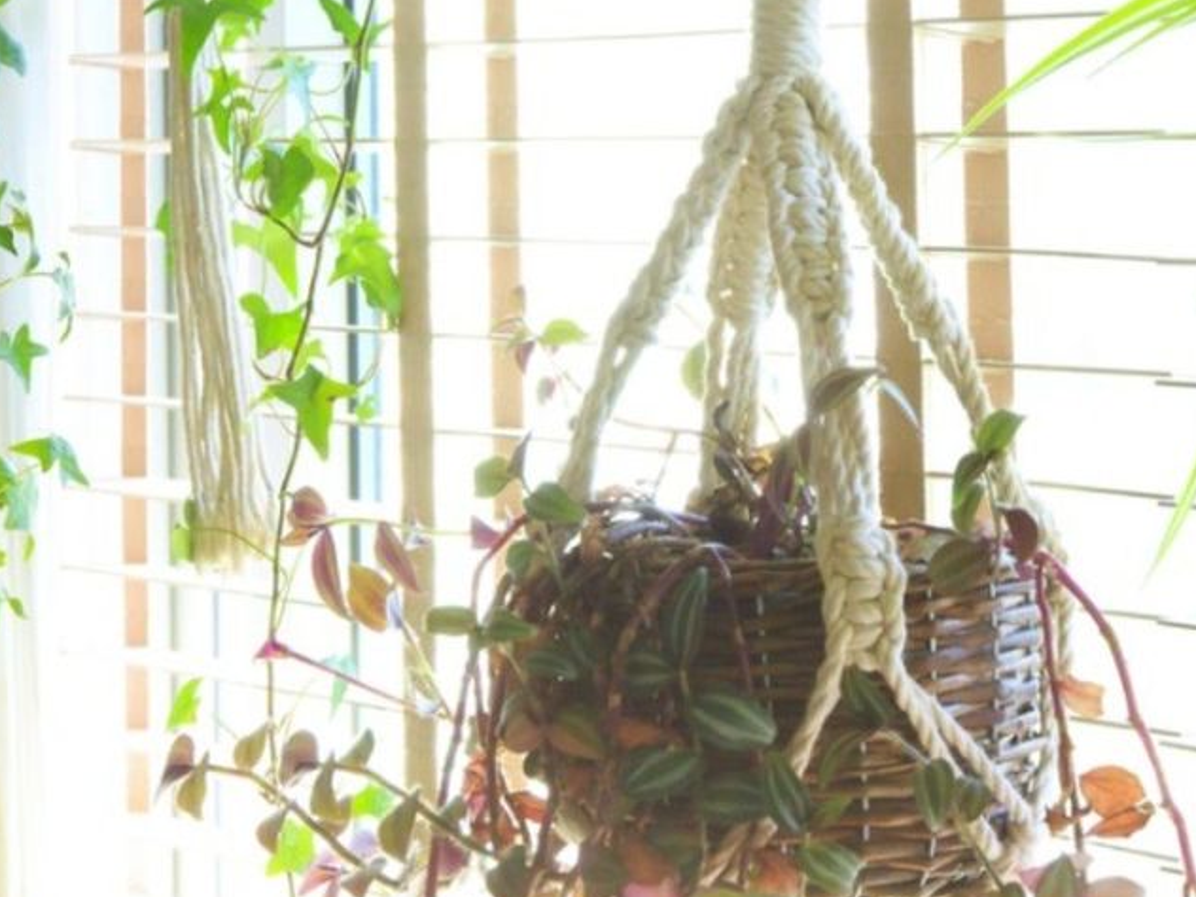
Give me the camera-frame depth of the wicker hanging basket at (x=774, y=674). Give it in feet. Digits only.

4.0

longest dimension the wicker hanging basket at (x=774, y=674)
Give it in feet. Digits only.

0.6

